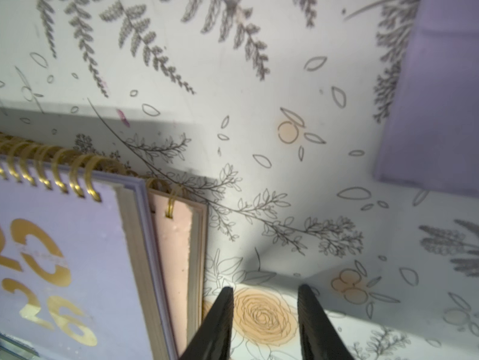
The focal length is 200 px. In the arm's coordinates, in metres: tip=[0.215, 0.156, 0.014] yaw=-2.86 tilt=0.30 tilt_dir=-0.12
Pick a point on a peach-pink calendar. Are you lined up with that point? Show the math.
Peach-pink calendar: pixel (175, 249)
Going straight down, the gripper lands at: (267, 287)
Gap right in the image: about -0.040 m
Gap up in the image: about 0.022 m
Image right, in the arm's axes = (cos(yaw), sin(yaw)) = (cos(-2.86), sin(-2.86)) = (-0.961, -0.278)
Image up, in the arm's axes = (-sin(yaw), cos(yaw)) = (0.278, -0.961)
Move = gap right * image right + gap up * image up = -0.040 * (-0.961, -0.278) + 0.022 * (0.278, -0.961) = (0.045, -0.010) m
New position = tip + move = (0.215, 0.156) + (0.045, -0.010) = (0.260, 0.146) m
Distance to move = sqrt(0.045^2 + (-0.010)^2) = 0.046 m
Lined up (within 0.02 m)? 0.046 >= 0.02, so no
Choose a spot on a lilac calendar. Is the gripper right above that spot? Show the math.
Lilac calendar: pixel (50, 249)
Going straight down, the gripper lands at: (267, 287)
Gap right in the image: about -0.102 m
Gap up in the image: about 0.018 m
Image right, in the arm's axes = (cos(yaw), sin(yaw)) = (cos(-2.86), sin(-2.86)) = (-0.961, -0.278)
Image up, in the arm's axes = (-sin(yaw), cos(yaw)) = (0.278, -0.961)
Move = gap right * image right + gap up * image up = -0.102 * (-0.961, -0.278) + 0.018 * (0.278, -0.961) = (0.103, 0.011) m
New position = tip + move = (0.215, 0.156) + (0.103, 0.011) = (0.318, 0.167) m
Distance to move = sqrt(0.103^2 + 0.011^2) = 0.104 m
Lined up (within 0.02 m)? 0.104 >= 0.02, so no
